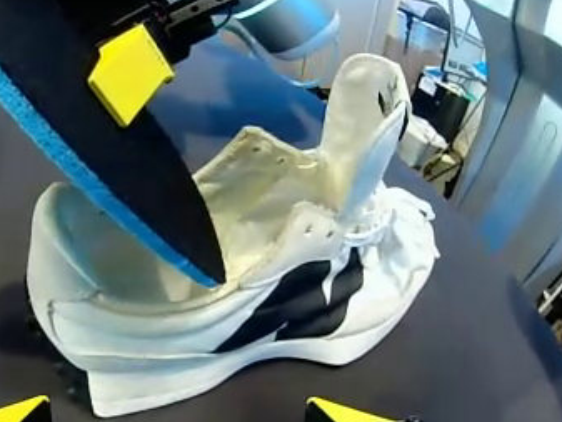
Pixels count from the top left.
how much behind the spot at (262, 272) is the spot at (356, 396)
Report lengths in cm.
6.3
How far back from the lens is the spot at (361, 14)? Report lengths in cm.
241.2
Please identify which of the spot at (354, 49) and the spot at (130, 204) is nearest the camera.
spot at (130, 204)
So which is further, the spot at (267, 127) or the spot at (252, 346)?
spot at (267, 127)
